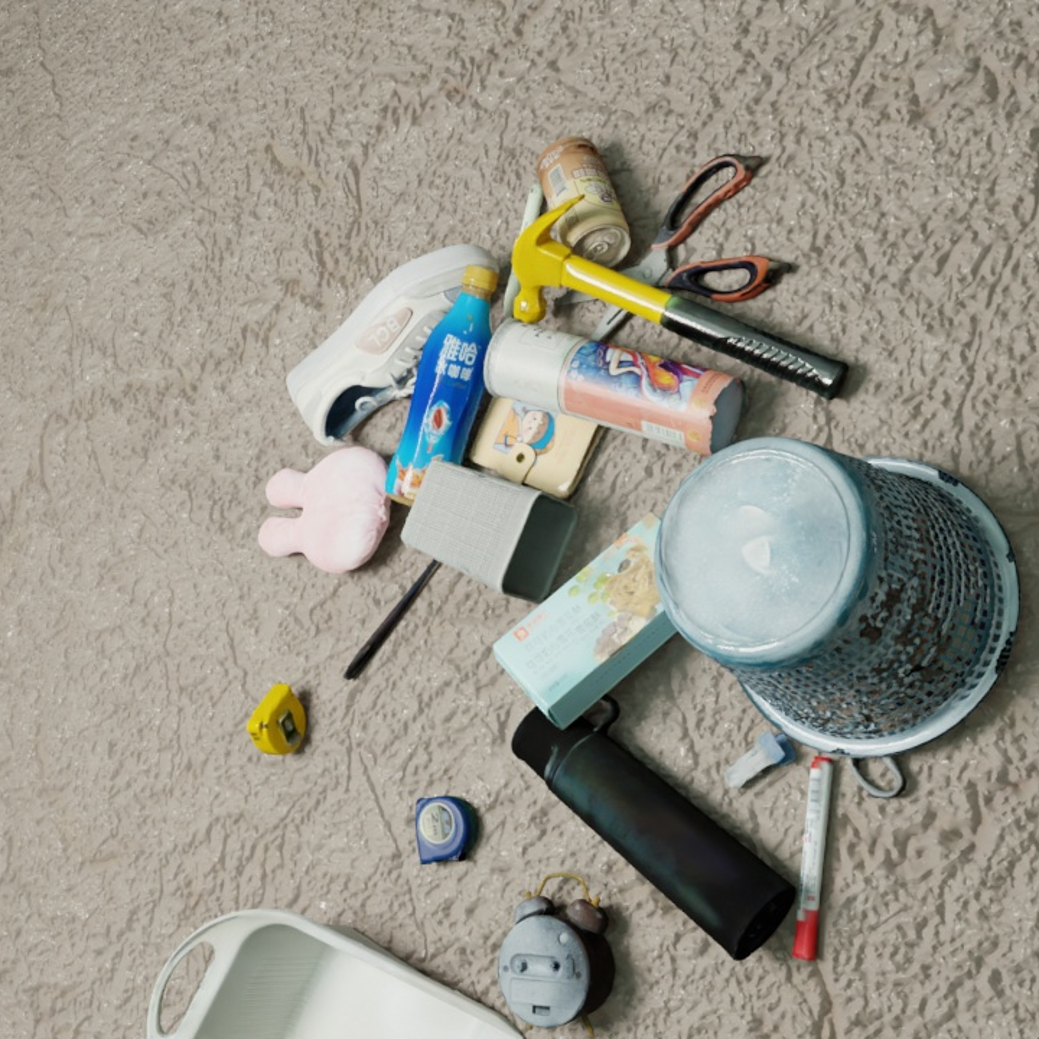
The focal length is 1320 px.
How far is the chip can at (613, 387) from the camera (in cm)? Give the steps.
Edge pixels: (486, 356), (740, 421)
True size parallel to the image plane ≈ 21.7 cm
Size in the image = √((740 - 486)² + (421 - 356)²) = 262 px
Distance from the camera = focal length · true size / size in the image = 1320 · 21.7 / 262 = 109.3 cm
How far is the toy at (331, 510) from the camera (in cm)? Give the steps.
Edge pixels: (261, 524), (388, 524)
True size parallel to the image plane ≈ 12.1 cm
Size in the image = 388 - 261 = 127 px
Distance from the camera = focal length · true size / size in the image = 1320 · 12.1 / 127 = 125.8 cm
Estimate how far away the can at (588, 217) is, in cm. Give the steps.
Edge pixels: (558, 139), (604, 266)
True size parallel to the image plane ≈ 11.9 cm
Size in the image = √((604 - 558)² + (266 - 139)²) = 135 px
Distance from the camera = focal length · true size / size in the image = 1320 · 11.9 / 135 = 116.4 cm
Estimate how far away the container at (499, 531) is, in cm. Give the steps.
Edge pixels: (415, 500), (561, 559)
True size parallel to the image plane ≈ 13.4 cm
Size in the image = √((561 - 415)² + (559 - 500)²) = 157 px
Distance from the camera = focal length · true size / size in the image = 1320 · 13.4 / 157 = 112.7 cm
